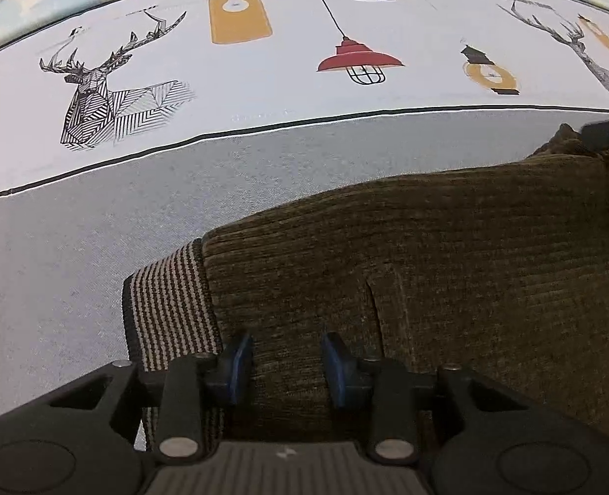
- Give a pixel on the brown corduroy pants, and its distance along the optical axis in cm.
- (471, 269), 16.8 cm
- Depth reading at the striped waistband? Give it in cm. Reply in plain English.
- It's roughly 13.2 cm from the lens.
